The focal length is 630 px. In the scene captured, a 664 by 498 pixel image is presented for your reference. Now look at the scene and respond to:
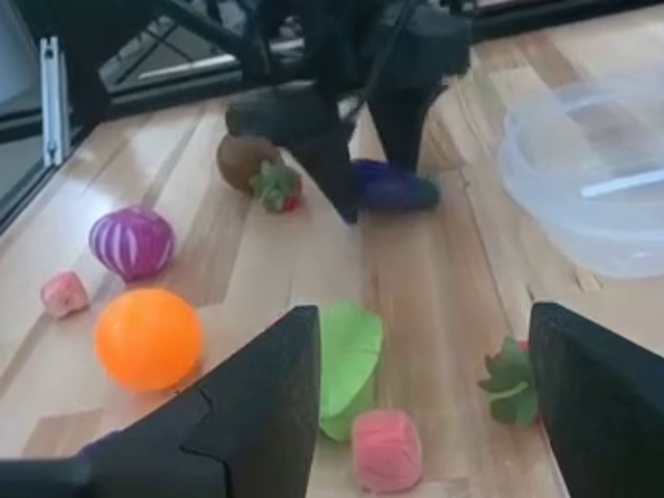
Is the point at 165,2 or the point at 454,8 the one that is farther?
the point at 165,2

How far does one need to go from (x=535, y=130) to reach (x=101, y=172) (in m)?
0.422

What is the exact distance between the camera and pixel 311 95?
344 mm

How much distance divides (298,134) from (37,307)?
0.761 ft

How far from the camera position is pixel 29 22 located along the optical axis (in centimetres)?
70.1

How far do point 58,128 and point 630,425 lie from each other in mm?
714

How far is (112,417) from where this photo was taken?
33.4 cm

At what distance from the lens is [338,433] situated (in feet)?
0.898

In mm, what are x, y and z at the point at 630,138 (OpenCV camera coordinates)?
(214, -79, 433)

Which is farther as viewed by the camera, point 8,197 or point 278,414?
point 8,197

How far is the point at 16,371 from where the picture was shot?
389 millimetres

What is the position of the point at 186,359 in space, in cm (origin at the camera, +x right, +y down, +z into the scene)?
(-7.5, 5.7, 33.1)

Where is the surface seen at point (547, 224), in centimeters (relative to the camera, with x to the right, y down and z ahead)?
(11.2, -1.3, 32.0)

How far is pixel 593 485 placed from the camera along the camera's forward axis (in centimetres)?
8.2

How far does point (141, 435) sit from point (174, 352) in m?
0.269

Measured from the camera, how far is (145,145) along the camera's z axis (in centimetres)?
65.9

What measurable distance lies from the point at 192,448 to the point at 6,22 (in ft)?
14.927

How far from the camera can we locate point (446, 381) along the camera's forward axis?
0.298 meters

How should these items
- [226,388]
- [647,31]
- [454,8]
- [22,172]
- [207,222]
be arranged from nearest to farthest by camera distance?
1. [226,388]
2. [454,8]
3. [207,222]
4. [647,31]
5. [22,172]

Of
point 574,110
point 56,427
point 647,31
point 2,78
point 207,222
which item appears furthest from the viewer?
point 2,78

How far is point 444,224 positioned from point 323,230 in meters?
0.085

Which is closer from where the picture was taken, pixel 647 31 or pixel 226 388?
pixel 226 388

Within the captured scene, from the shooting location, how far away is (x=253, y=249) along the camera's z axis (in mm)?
440
